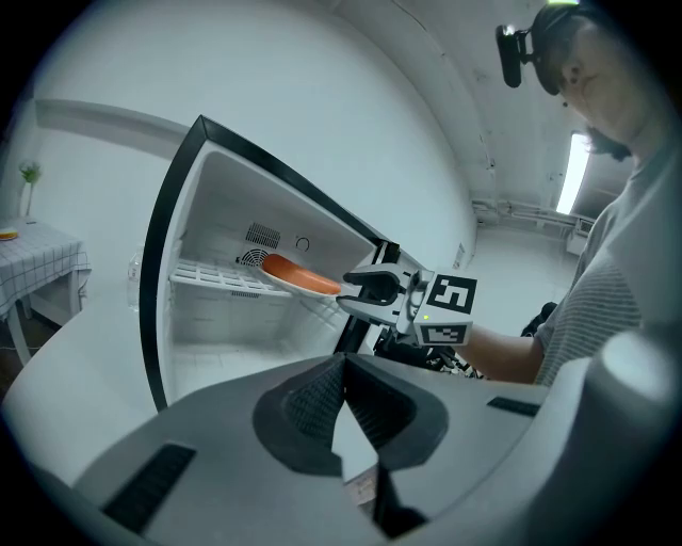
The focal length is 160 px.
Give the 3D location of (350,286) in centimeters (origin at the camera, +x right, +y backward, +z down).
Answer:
(1.9, -41.8, 3.0)

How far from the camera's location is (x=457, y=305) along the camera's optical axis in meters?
0.154

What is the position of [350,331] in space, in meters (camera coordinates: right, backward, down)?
(0.020, -0.413, 0.150)

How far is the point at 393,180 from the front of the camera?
3.580 ft

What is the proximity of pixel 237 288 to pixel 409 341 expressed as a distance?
26.3 cm

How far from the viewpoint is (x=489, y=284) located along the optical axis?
7.831ft

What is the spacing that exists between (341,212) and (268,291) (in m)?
0.187

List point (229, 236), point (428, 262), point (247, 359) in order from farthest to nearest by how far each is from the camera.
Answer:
point (428, 262)
point (247, 359)
point (229, 236)

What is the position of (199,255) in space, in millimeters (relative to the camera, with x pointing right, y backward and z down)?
(-317, -287, -43)

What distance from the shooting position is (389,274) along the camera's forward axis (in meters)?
0.253

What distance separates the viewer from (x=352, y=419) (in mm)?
365

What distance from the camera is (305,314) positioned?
0.498m

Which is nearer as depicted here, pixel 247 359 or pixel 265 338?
pixel 247 359

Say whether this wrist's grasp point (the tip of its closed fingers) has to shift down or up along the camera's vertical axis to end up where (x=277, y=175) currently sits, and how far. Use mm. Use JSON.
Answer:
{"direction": "up", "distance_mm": 181}

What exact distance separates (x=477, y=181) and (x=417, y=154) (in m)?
1.678

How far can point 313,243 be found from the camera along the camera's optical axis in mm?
508

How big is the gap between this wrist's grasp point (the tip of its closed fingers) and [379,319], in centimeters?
11.5

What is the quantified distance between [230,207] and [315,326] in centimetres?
38.8

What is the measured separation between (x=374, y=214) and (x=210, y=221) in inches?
38.37

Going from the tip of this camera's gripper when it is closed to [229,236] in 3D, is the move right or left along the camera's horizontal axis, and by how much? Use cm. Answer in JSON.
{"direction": "left", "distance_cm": 27.4}

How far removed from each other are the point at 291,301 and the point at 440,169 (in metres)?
2.042

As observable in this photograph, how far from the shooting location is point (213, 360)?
0.309m

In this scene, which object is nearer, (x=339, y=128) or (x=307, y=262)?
(x=307, y=262)

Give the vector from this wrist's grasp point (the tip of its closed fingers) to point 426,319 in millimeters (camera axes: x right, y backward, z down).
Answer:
(84, -52, -4)

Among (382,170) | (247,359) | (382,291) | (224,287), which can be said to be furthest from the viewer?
(382,170)

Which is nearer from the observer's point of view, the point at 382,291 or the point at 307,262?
the point at 382,291

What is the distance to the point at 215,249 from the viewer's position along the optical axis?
12.30 inches
